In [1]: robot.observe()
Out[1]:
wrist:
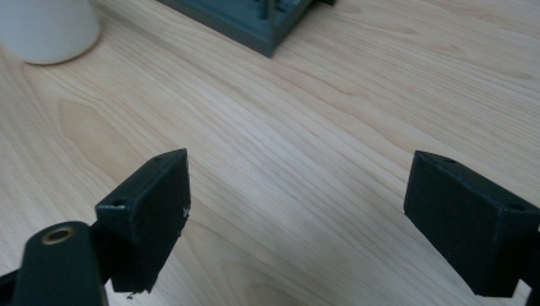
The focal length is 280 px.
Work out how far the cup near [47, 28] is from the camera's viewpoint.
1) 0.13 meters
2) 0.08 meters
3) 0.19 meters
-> 3
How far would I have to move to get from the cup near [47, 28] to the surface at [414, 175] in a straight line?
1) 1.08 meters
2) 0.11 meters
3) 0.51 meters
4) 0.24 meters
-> 4
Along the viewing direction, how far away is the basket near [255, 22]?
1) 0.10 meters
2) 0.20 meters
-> 2
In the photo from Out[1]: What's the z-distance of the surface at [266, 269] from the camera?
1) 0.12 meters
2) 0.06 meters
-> 1
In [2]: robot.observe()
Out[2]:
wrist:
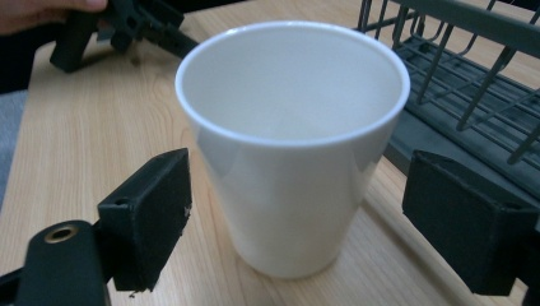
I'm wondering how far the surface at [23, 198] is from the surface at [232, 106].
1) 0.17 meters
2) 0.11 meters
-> 1
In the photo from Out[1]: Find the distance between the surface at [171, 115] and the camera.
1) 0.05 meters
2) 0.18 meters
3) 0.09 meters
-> 2
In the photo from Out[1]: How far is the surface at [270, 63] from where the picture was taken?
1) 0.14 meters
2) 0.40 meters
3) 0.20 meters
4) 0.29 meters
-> 3
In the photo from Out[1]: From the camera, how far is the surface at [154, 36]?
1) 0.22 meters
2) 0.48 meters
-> 1
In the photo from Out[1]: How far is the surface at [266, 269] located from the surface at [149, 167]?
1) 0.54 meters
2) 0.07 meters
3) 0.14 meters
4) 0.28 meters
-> 2
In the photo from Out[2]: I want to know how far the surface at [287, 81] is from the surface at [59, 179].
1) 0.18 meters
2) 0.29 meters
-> 1
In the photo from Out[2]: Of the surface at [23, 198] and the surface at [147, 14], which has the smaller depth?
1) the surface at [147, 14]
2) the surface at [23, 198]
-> 2
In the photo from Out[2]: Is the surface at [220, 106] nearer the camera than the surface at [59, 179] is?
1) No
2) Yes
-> 2
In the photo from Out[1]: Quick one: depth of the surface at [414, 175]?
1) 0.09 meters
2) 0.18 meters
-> 1
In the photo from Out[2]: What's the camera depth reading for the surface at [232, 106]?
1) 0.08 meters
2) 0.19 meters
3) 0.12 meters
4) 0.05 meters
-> 3
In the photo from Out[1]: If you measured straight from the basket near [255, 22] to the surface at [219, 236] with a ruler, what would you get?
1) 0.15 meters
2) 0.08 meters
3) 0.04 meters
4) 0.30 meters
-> 1
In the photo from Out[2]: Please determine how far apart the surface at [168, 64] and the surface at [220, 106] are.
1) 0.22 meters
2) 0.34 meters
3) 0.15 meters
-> 1
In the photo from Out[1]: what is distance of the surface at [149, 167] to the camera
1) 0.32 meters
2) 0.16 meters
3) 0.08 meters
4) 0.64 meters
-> 3
